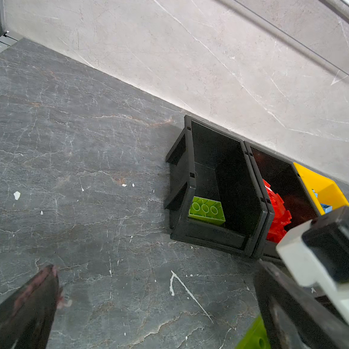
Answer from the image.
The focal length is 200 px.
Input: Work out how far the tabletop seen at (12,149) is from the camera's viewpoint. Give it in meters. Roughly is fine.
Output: Around 0.24m.
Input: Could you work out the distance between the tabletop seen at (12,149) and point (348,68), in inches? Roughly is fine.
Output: approx 27in
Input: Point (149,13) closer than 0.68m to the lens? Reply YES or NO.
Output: YES
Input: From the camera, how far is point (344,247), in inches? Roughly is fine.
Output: Roughly 5in from the viewpoint.
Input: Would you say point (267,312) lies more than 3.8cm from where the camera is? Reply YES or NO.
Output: YES
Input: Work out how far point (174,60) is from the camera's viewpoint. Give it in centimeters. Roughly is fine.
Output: The depth is 46cm.
